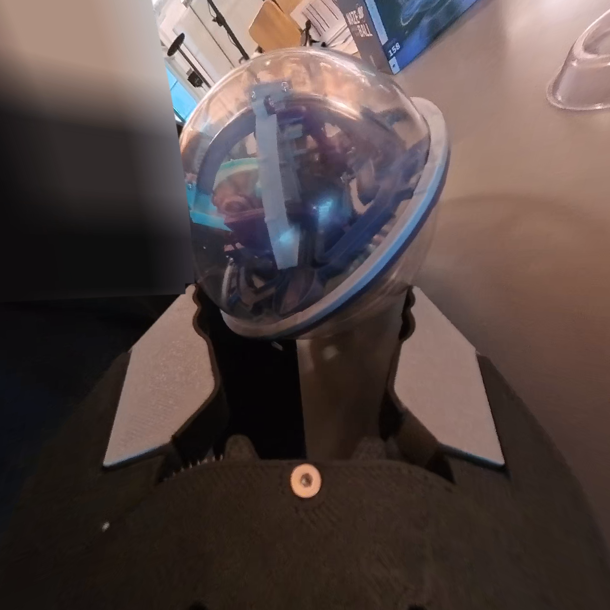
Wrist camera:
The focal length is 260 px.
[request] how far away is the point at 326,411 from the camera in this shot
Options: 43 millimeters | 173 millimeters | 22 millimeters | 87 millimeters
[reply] 173 millimeters
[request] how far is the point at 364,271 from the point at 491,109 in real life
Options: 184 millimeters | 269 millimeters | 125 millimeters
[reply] 269 millimeters
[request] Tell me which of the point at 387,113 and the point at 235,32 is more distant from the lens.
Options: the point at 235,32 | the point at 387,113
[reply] the point at 235,32
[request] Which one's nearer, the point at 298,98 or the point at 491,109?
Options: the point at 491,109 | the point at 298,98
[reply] the point at 298,98
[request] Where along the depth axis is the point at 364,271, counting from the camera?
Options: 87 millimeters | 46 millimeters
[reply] 87 millimeters
